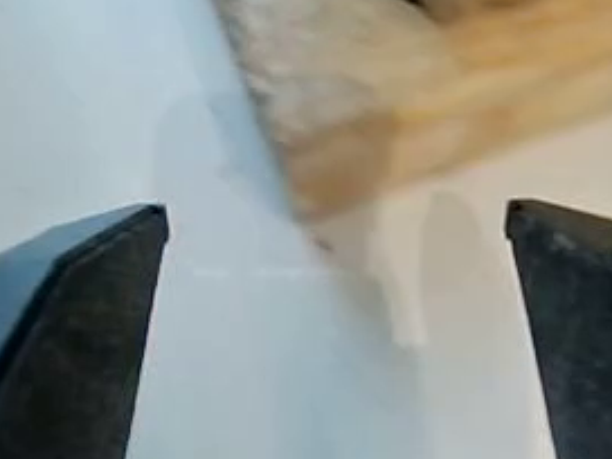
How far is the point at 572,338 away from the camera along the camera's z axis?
78 mm

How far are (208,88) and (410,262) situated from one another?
6.1 centimetres

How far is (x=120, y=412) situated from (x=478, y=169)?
0.285 ft

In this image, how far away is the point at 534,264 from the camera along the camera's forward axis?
0.092m

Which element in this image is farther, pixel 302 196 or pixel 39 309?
pixel 302 196

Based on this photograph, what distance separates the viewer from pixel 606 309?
69mm

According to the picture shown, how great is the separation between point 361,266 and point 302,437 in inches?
1.35

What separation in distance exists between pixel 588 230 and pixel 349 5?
0.229 ft

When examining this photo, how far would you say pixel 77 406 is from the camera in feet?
0.253

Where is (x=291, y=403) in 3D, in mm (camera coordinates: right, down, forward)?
(-2, 33, 132)

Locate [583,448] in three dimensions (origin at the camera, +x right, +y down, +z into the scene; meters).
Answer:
(0.031, 0.025, 0.076)

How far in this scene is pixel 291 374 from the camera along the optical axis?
13.4 cm

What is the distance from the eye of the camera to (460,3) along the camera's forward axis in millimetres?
121

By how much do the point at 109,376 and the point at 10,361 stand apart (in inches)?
0.85

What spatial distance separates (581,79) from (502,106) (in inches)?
0.66

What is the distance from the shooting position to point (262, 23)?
0.131 m

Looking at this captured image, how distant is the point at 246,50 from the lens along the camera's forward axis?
0.129m

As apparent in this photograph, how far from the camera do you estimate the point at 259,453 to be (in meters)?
0.130

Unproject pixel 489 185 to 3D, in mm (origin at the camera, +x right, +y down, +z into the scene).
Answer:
(39, -9, 141)
